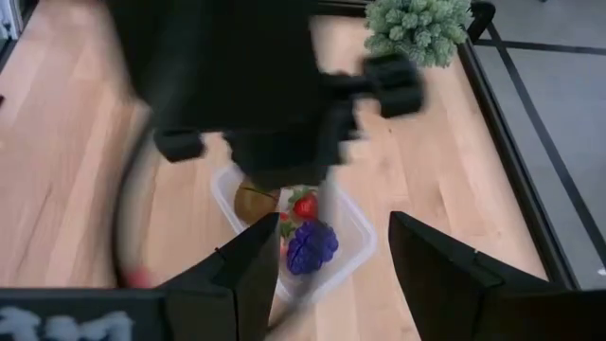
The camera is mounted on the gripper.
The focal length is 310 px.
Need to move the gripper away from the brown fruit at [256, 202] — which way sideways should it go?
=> Right.
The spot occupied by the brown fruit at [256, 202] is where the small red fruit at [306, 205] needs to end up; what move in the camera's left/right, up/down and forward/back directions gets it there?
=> 55 millimetres left; 6 millimetres up; 26 millimetres back.
